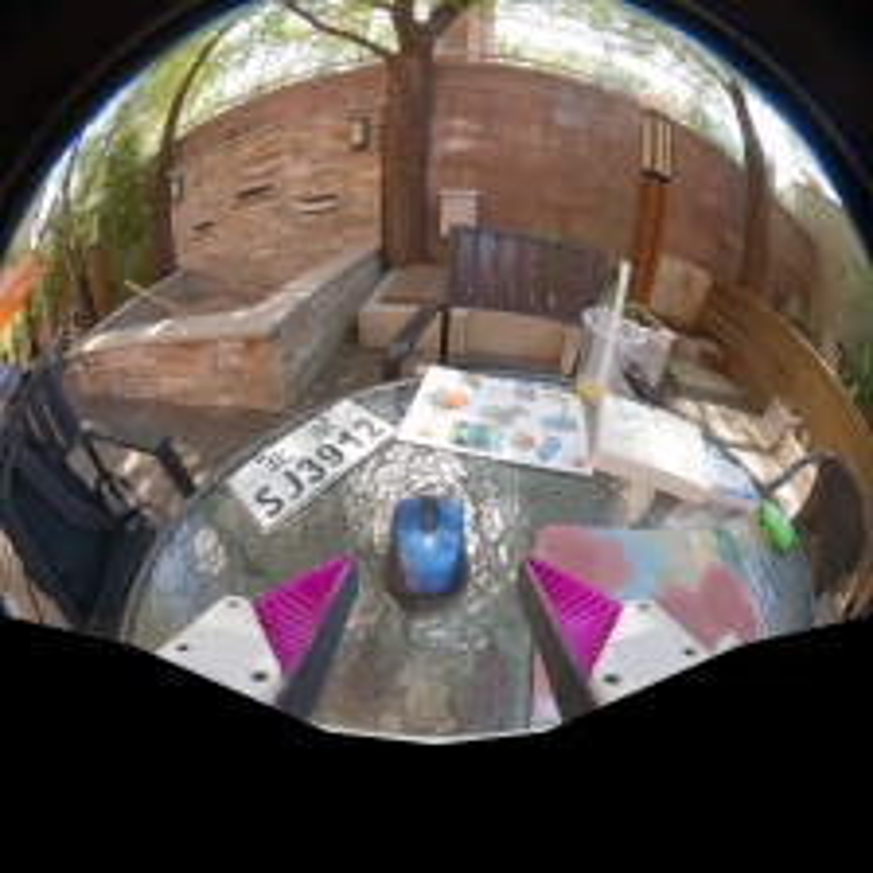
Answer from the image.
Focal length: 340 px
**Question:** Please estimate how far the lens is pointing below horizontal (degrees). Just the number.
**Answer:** 41

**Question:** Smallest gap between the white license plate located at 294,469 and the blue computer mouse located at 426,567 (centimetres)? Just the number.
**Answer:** 7.9

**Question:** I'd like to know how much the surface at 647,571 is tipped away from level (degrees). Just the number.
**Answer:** 1

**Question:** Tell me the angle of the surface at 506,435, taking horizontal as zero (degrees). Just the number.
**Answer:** 2

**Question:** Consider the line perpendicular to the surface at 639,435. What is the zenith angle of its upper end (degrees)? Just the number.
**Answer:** 2

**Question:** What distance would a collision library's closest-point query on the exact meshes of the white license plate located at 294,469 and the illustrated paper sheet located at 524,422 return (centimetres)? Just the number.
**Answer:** 0.9

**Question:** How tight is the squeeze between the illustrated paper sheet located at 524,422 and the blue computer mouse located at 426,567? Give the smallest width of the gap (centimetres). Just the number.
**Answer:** 8.6

